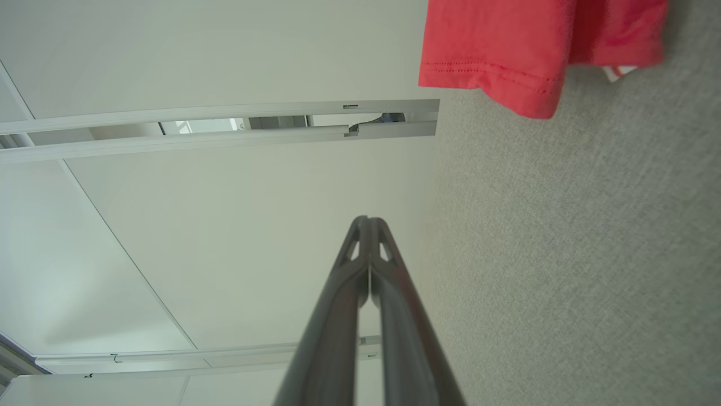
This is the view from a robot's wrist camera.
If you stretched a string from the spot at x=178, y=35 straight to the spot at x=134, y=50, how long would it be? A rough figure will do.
0.11 meters
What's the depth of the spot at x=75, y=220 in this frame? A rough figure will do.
0.77 meters.
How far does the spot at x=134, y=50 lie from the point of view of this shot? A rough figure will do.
I'd estimate 0.58 meters.
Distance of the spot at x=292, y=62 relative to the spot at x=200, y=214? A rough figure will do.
Looks like 0.50 meters.
